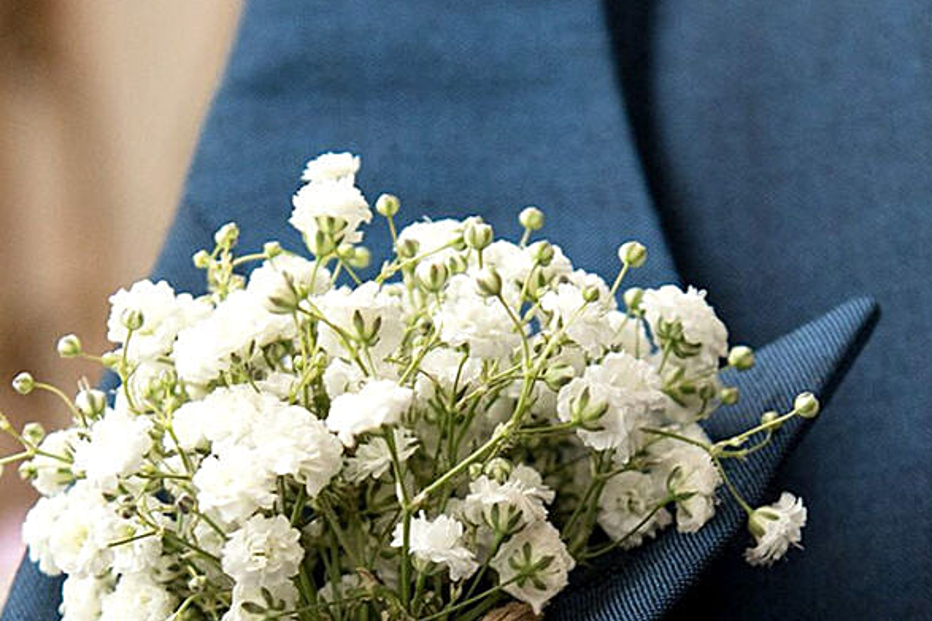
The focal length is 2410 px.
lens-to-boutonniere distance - 26 cm.
